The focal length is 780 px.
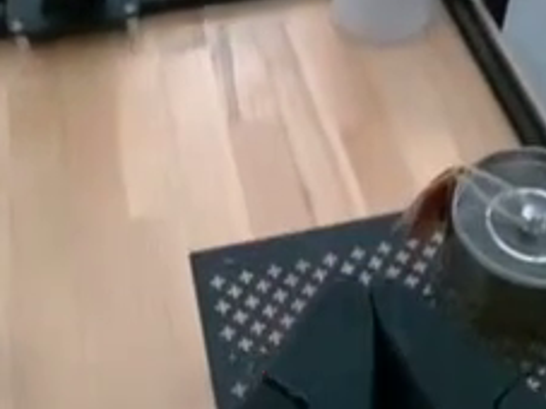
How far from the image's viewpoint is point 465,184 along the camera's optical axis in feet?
1.167

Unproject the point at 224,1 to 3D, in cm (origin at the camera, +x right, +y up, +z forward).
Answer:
(-4.8, 20.6, 78.6)

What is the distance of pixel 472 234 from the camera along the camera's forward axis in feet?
1.127

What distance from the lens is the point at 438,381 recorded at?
7.5 cm

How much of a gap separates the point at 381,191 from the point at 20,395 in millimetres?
313

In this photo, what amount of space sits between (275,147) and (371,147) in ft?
0.270

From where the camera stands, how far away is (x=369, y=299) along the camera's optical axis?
9.8cm

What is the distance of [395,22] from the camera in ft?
2.368

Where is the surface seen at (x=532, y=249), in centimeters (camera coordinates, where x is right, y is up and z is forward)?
(11.5, -1.9, 34.1)

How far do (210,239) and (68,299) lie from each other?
0.378 ft

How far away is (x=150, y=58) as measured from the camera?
0.740m

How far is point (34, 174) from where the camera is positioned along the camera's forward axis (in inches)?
26.07

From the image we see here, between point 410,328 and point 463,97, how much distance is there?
637 mm

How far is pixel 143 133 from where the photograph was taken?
0.684 m

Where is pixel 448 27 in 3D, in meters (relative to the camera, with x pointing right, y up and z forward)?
(0.172, 0.173, 0.753)

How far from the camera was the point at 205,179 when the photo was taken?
65.2cm
